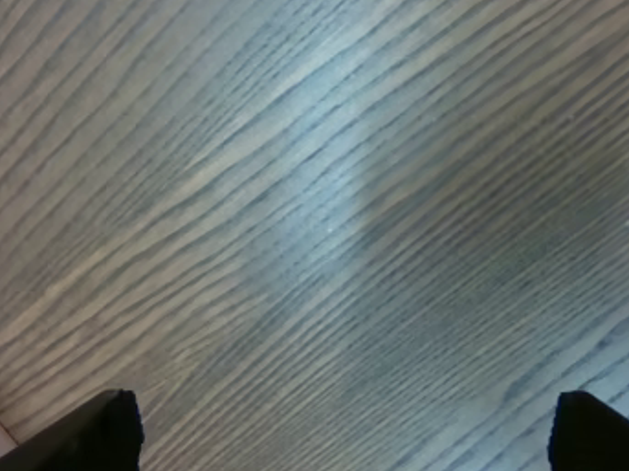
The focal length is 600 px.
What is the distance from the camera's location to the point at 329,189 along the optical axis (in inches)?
10.24

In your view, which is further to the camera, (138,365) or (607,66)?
(138,365)

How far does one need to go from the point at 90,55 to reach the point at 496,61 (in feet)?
0.576

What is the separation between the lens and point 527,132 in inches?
9.54

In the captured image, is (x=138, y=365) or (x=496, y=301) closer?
(x=496, y=301)

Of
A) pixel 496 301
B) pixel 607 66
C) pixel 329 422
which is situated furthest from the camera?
pixel 329 422

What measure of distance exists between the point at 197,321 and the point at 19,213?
0.099m

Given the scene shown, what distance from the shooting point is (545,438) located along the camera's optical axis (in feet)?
0.881

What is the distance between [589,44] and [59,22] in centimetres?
22.6

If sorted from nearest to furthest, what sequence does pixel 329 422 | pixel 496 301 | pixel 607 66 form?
1. pixel 607 66
2. pixel 496 301
3. pixel 329 422

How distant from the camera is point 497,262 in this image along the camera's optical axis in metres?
0.255

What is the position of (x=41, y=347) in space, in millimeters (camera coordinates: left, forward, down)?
(133, 298, 54)

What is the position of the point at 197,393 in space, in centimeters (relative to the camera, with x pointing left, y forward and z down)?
(5.6, 29.0, 7.5)

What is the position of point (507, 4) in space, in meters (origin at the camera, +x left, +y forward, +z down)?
(-0.078, 0.233, -0.093)

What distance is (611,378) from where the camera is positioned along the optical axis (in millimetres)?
258

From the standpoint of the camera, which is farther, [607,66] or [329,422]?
[329,422]

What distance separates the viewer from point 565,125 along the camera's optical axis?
23.9cm

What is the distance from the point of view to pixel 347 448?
284mm

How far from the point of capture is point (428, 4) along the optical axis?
9.36 inches

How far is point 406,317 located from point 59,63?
19.2 centimetres

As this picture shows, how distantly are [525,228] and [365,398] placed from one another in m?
0.106

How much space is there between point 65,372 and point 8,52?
154mm

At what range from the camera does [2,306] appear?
0.972ft
